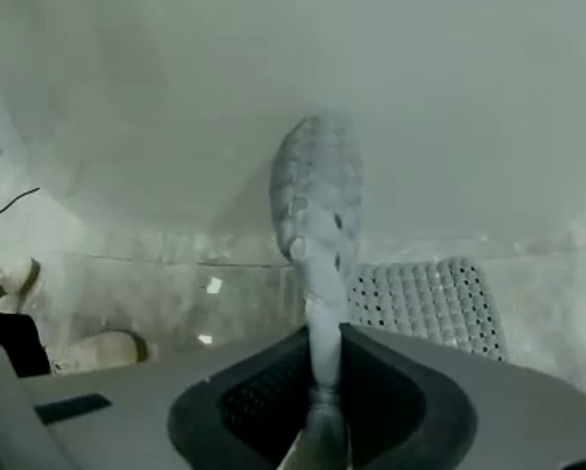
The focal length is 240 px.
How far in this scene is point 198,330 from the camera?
0.45 metres

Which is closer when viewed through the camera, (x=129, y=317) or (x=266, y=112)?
(x=266, y=112)

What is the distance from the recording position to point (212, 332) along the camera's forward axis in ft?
1.46

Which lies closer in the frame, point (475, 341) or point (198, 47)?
point (198, 47)

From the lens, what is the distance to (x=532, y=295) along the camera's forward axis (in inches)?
14.79

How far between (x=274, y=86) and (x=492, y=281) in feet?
1.80

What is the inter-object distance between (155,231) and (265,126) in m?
0.42

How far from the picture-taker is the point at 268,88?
23.0 cm

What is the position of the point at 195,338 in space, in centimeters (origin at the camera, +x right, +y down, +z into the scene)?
(-18.9, 19.9, 44.1)

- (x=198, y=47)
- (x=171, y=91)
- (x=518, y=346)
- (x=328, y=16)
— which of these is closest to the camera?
(x=328, y=16)

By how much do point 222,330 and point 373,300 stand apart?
11.40 inches

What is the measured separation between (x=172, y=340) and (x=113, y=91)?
1.403ft

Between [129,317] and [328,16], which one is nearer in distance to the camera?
[328,16]

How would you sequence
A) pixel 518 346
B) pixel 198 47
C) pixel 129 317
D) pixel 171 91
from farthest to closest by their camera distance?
1. pixel 129 317
2. pixel 518 346
3. pixel 171 91
4. pixel 198 47

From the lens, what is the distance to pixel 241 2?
15.6 centimetres

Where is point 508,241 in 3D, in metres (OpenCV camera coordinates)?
(0.506, 0.028, 0.439)

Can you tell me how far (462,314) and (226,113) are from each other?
518 millimetres

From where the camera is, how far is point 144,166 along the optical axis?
0.36 m

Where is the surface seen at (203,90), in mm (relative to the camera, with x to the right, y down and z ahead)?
(-104, -158, 235)

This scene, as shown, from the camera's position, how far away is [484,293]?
0.40 m

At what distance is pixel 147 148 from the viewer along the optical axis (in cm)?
32.2

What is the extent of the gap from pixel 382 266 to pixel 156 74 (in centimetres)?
47.9

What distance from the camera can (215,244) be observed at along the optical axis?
52.4 cm
